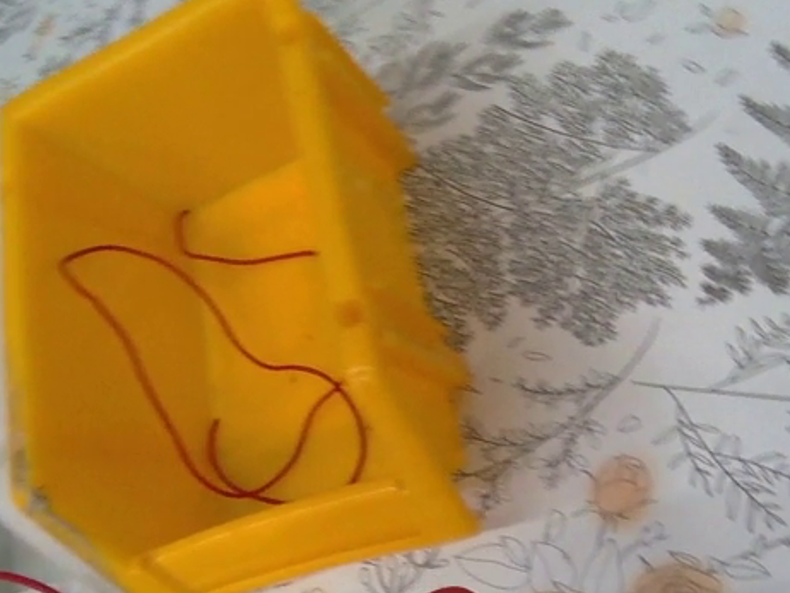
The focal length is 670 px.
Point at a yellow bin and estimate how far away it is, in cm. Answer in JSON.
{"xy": [402, 313], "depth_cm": 18.8}
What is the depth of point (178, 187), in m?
0.272
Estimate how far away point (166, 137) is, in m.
0.245
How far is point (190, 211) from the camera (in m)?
0.287
